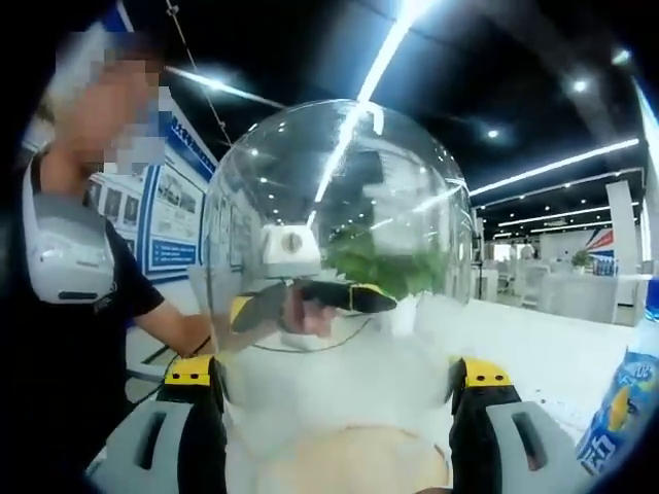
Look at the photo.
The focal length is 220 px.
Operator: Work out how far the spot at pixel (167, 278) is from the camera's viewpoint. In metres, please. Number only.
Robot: 1.76
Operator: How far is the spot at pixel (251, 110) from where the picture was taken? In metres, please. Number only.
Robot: 2.28
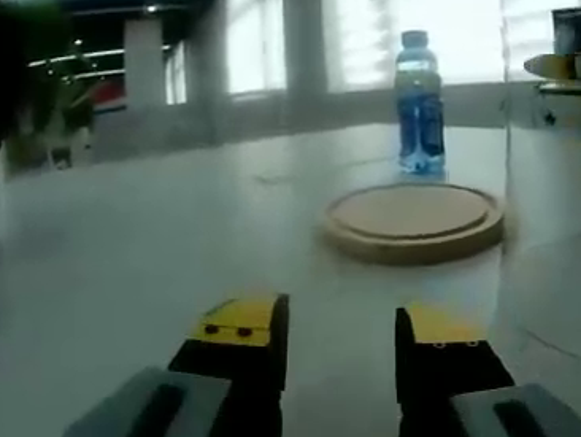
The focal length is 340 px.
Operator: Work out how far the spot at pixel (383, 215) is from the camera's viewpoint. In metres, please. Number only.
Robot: 0.30
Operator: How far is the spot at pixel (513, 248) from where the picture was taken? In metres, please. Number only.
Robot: 0.22
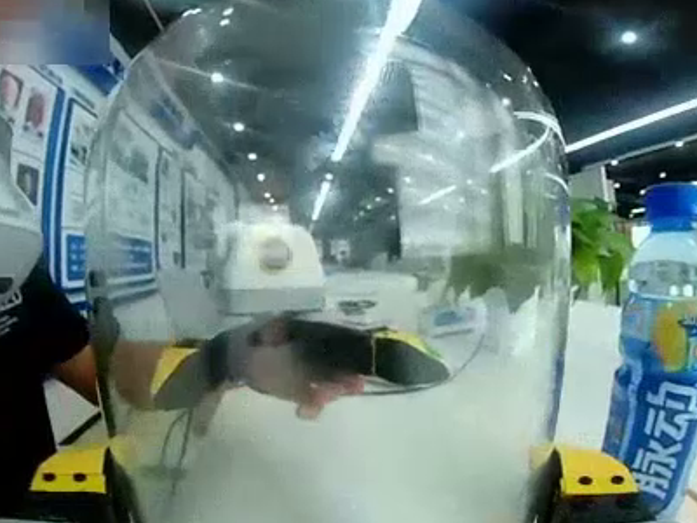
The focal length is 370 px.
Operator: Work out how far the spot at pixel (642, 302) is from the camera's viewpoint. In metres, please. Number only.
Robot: 0.15
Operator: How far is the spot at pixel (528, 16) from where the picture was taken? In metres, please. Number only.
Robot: 2.19
